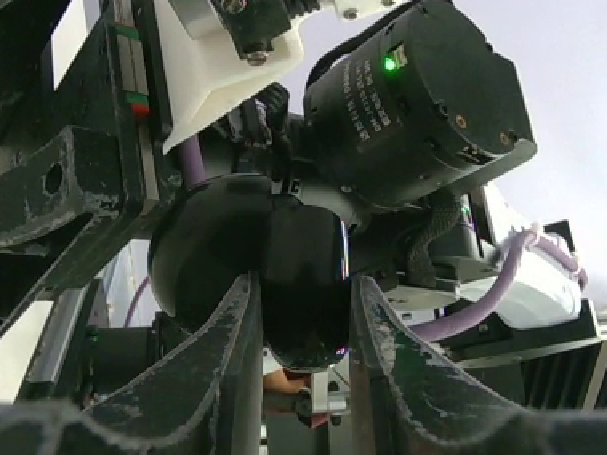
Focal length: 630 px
Question: Find the distance between pixel <489, 77> and the black round charging case at pixel <282, 257>. Report lengths in mm.
Answer: approx. 106 mm

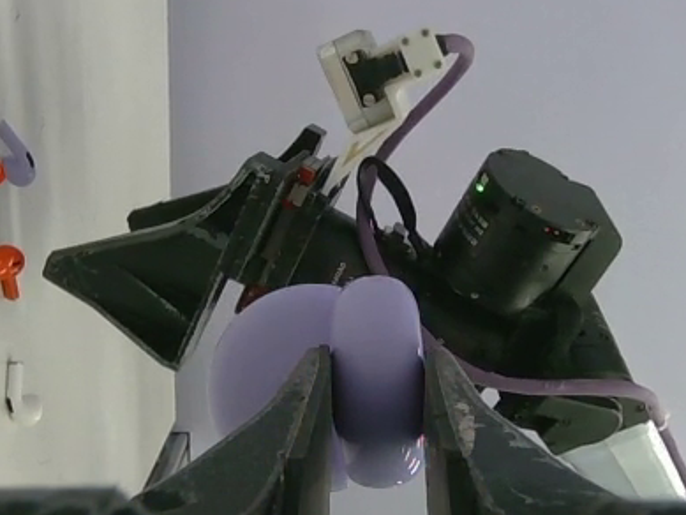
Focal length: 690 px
Question: Find the distance between the lilac charging case at pixel <374, 320> and pixel <611, 71>. Report lengths in mm.
Answer: approx. 771 mm

